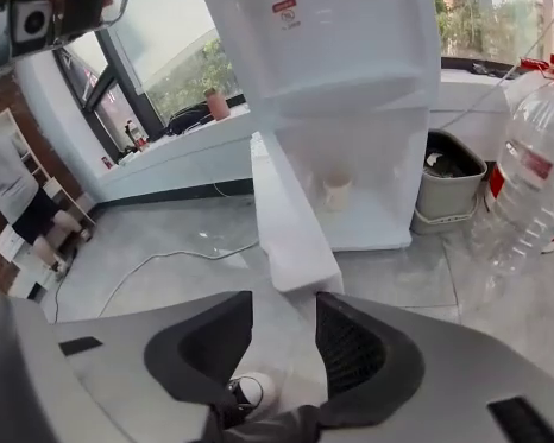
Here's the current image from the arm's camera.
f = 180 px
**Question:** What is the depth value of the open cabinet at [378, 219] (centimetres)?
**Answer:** 42.7

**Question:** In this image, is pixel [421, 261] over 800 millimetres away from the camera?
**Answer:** No

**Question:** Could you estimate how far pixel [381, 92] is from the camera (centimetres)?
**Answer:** 20.2

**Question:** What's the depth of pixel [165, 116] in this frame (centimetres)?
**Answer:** 106.1

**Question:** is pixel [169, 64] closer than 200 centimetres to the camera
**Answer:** Yes

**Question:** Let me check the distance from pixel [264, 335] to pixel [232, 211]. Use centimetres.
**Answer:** 53.5

